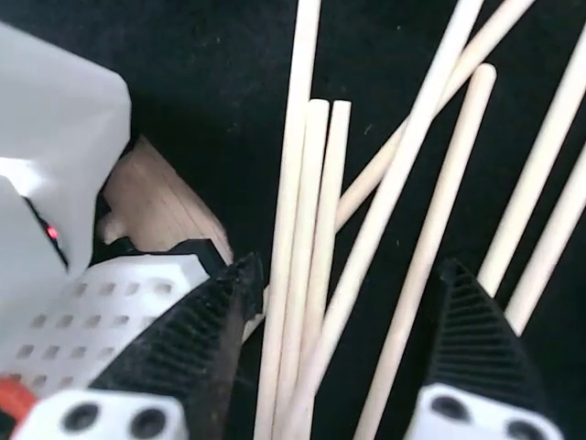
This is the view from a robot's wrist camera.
Of the point at 471,339 and the point at 315,26, the camera is closer to the point at 471,339.
The point at 441,288 lies at roughly 10.8 cm from the camera.
The point at 403,229 appears at a camera distance of 11.9 cm.
Along the camera's viewing axis, the point at 267,189 is 12.5 cm out.
The point at 392,412 sits 12.6 cm from the camera.
The estimated depth of the point at 199,259 from the camera is 12.6 cm.
The point at 315,26 and the point at 471,339 are 8.9 cm apart.
